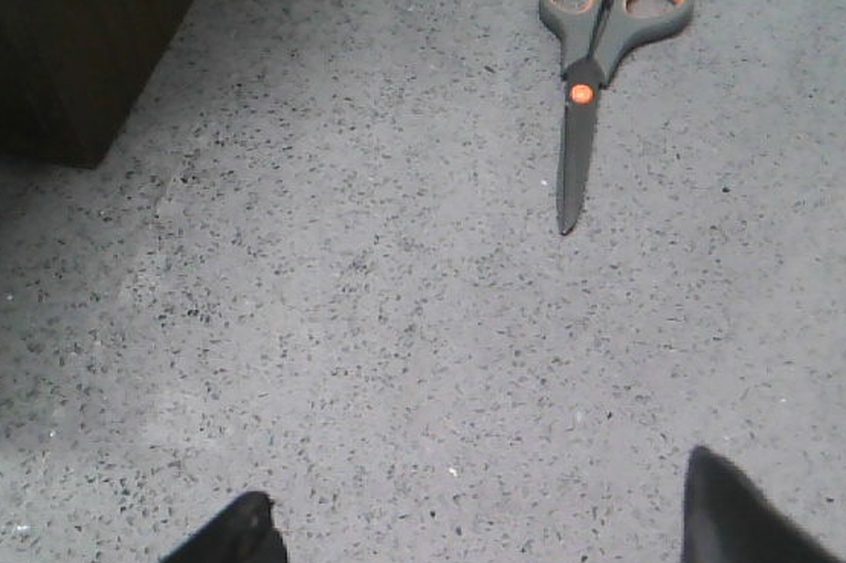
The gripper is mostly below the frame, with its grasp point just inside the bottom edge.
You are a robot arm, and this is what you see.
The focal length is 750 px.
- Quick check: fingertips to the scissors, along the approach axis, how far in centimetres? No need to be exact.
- 31 cm
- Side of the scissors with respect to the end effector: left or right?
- right
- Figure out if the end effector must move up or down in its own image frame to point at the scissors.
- up
